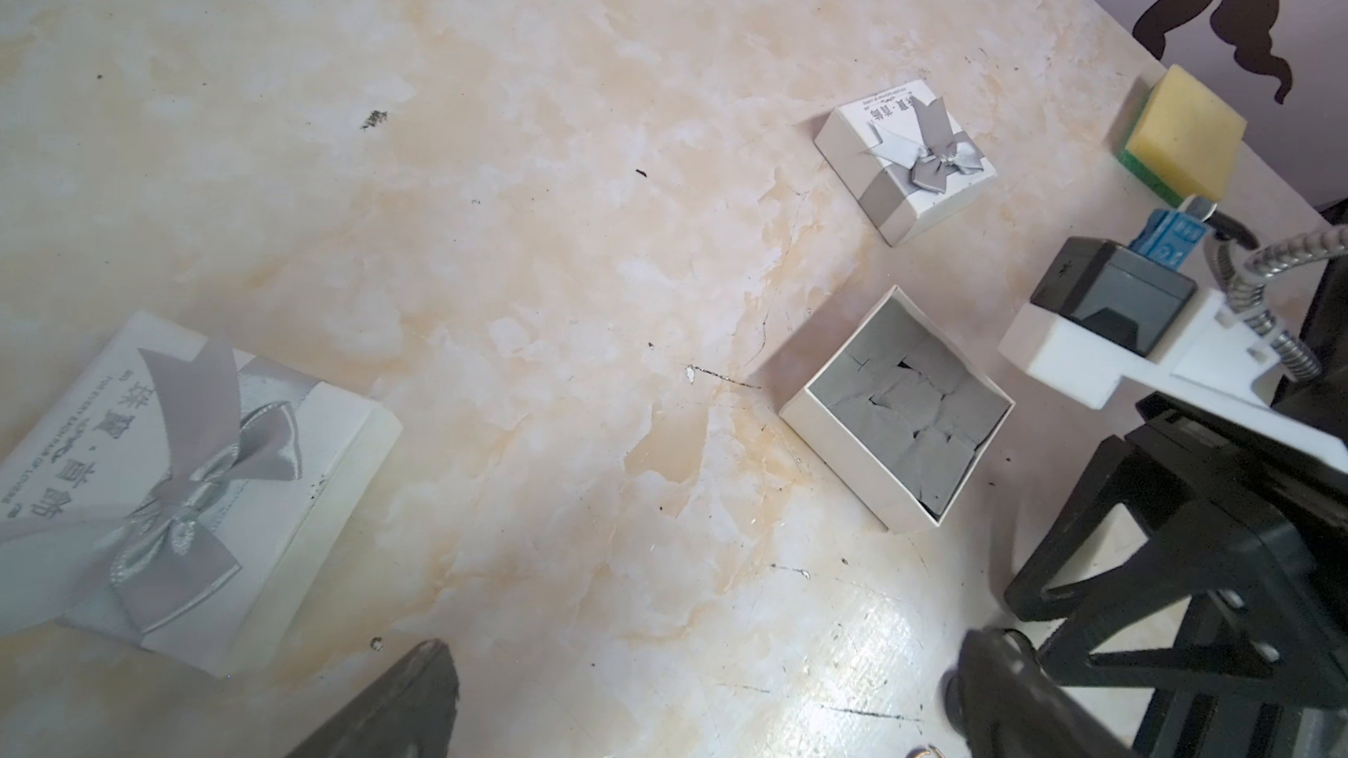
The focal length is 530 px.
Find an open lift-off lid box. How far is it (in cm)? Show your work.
Position in the image: (895, 412)
Edge pixels: (842, 480), (962, 359)
Size in the image = sqrt((962 - 842)**2 + (480 - 359)**2) = 170 px
True size ~ 7.7 cm
Depth = focal length * true size / size in the image = 530 * 7.7 / 170 = 24.0 cm
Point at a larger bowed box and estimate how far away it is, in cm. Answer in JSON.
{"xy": [161, 485], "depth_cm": 13.9}
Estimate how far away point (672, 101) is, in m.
0.292
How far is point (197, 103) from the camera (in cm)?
22.0
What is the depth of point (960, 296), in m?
0.297
